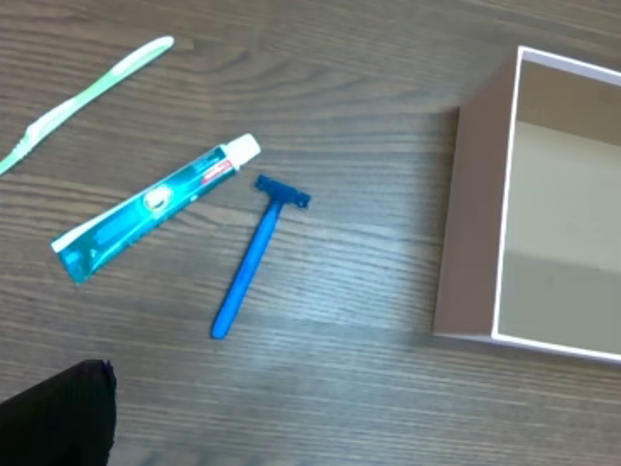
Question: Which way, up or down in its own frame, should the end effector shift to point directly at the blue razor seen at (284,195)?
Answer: down

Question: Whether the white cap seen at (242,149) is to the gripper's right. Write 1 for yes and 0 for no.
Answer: 0

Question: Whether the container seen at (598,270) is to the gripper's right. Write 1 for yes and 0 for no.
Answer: 1

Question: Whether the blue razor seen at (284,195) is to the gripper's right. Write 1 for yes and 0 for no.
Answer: 0

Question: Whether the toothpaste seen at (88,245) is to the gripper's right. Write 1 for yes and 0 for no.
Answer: 0

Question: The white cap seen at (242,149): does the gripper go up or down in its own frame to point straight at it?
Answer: down

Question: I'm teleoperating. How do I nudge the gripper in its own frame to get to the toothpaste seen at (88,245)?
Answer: left: 0.191 m, then down: 0.112 m, then forward: 0.231 m

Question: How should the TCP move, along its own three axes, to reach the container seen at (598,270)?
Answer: right: 0.174 m, then down: 0.179 m, then forward: 0.303 m

